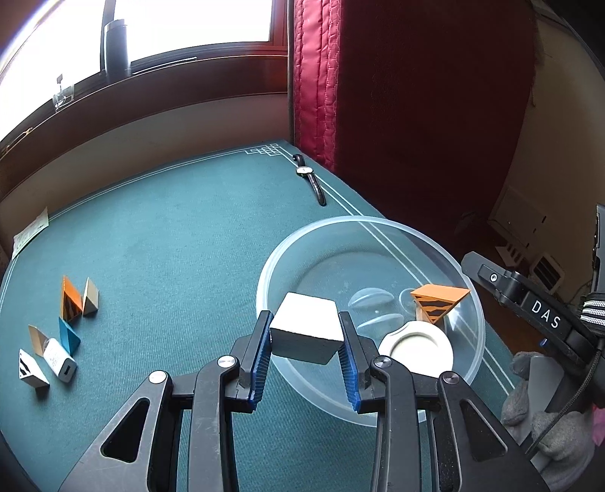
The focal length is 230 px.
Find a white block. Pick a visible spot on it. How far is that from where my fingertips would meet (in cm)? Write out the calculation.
Where the fingertips would meet: at (302, 317), depth: about 13.1 cm
White block: at (305, 325), depth: about 9.7 cm
Forward = object depth - fingertip depth = 9.7 - 13.1 = -3.4 cm
Right of the fingertips: about 0.2 cm
Down from the fingertips: about -0.5 cm
Total distance = sqrt(forward^2 + right^2 + down^2) = sqrt((-3.4)^2 + 0.2^2 + (-0.5)^2) = 3.4 cm
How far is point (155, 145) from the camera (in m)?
0.43
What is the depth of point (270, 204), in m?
0.34
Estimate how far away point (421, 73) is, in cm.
33.5
